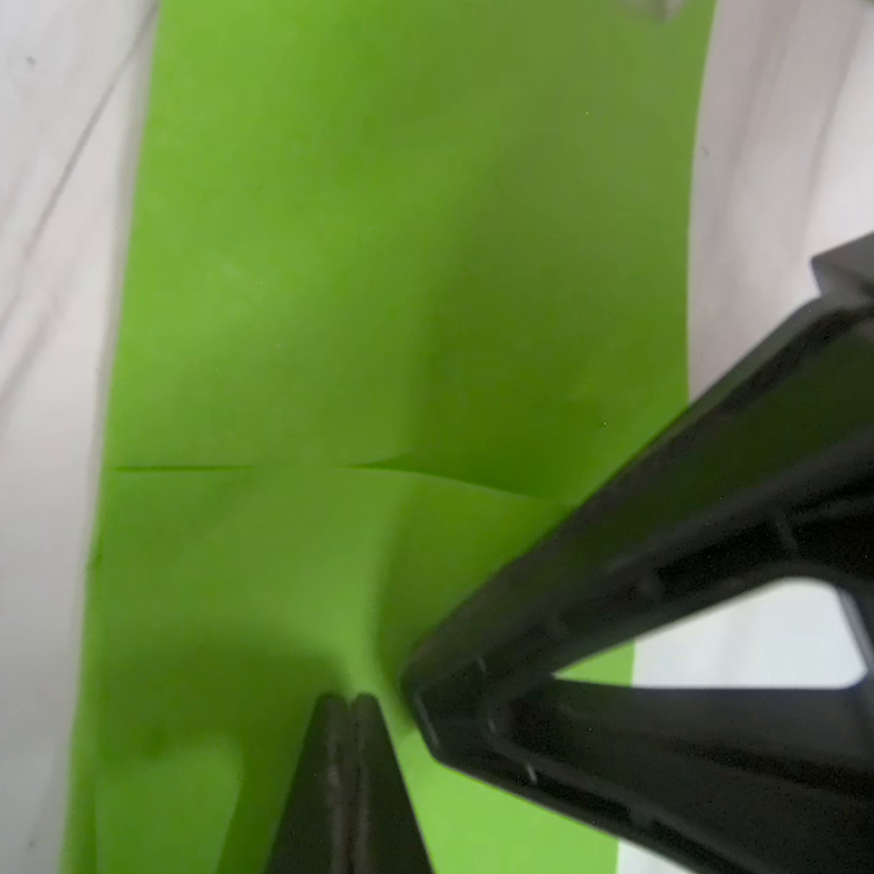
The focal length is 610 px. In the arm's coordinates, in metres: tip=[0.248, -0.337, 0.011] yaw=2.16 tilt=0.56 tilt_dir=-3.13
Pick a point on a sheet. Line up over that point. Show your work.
Sheet: pixel (380, 234)
Spot straight below the gripper: (333, 725)
Offset right in the image ≈ 0.008 m
Offset up in the image ≈ 0.073 m
Image right, in the arm's axes = (cos(yaw), sin(yaw)) = (cos(2.16), sin(2.16)) = (-0.556, 0.831)
Image up, in the arm's axes = (-sin(yaw), cos(yaw)) = (-0.831, -0.556)
Move = offset right × image right + offset up × image up = 0.008 × (-0.556, 0.831) + 0.073 × (-0.831, -0.556) = (-0.065, -0.034) m
Goal = tip + move = (0.248, -0.337) + (-0.065, -0.034) = (0.183, -0.371) m
Distance to move = √((-0.065)² + (-0.034)²) = 0.073 m
Lined up to begin with (within 0.02 m)? 0.073 ≥ 0.02, so no
